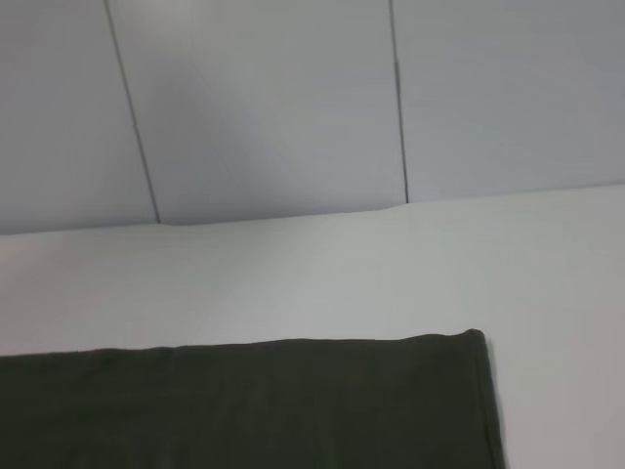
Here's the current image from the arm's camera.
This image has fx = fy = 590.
By how much does the camera's distance to the spot at pixel (x=454, y=196) exceed its distance to the spot at pixel (x=43, y=358)?
Answer:
approx. 11.9 in
Depth-wise, the spot at pixel (x=240, y=216) or the spot at pixel (x=98, y=416): which comes first?
Answer:
the spot at pixel (x=98, y=416)
Which of the shirt at pixel (x=255, y=401) and the spot at pixel (x=220, y=252) is at the front, depth-wise?
Answer:
the shirt at pixel (x=255, y=401)
Is distance camera to the spot at pixel (x=485, y=393) smaller than 10 in?
Answer:
no
How far is the spot at pixel (x=538, y=90) from where the picture was taken?
Answer:
approx. 30.8 in
